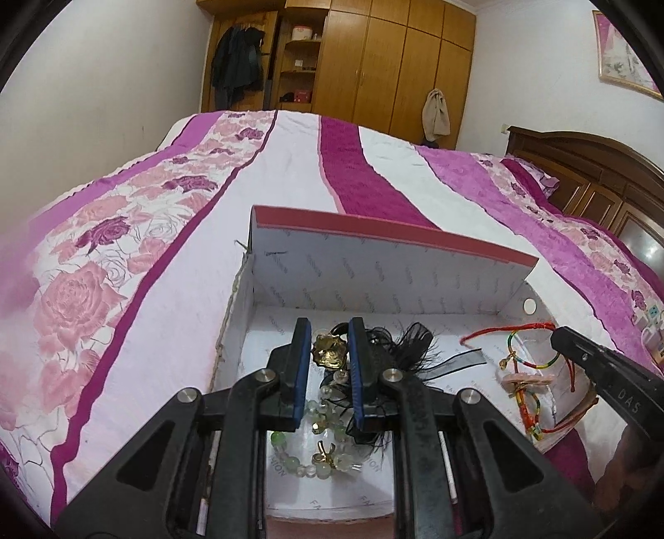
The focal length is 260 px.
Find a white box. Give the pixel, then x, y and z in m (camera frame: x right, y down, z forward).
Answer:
(291, 286), at (-0.029, 0.018, 0.199)

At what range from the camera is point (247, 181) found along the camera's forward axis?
0.472m

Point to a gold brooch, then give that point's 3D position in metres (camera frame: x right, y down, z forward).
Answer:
(329, 353), at (0.001, 0.045, 0.125)

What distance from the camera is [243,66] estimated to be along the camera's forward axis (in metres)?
1.969

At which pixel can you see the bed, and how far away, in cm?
(166, 270), 20.8 cm

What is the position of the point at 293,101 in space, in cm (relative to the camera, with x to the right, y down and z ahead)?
(-35.7, -170.4, 226.7)

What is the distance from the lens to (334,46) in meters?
1.754

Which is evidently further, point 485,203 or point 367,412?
point 485,203

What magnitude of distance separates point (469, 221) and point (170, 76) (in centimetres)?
267.9

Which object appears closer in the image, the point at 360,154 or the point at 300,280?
the point at 300,280

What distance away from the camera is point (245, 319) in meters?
0.174

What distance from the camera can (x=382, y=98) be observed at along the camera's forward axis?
81.73 inches

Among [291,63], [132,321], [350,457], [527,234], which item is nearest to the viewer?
[350,457]

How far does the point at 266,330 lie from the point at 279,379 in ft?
0.357

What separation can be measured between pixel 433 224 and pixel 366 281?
292 mm

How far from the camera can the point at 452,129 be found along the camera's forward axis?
88.04 inches

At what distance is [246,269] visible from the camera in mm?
166

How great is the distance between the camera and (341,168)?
27.52 inches

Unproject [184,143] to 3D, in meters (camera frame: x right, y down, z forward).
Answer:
(-0.532, -0.451, 0.764)

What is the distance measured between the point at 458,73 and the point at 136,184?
297.4 cm
